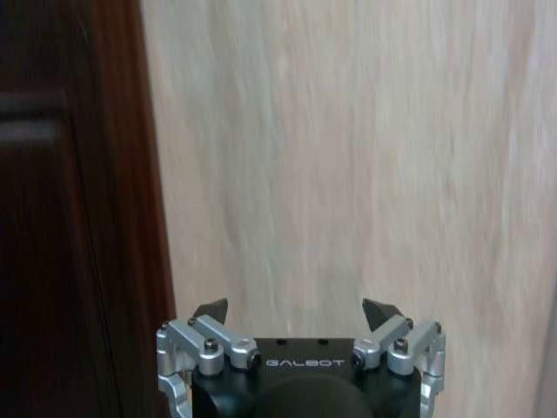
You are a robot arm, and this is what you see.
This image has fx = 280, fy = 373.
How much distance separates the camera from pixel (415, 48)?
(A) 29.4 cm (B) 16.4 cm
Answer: A
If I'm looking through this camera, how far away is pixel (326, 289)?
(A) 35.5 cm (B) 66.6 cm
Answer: A
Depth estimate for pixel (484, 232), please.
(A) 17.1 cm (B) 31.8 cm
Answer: B
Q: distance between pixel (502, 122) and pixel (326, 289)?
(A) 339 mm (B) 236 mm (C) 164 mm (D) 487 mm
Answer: B
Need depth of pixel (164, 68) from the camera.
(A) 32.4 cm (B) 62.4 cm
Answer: A
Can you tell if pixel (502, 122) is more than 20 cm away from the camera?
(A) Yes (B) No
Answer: A
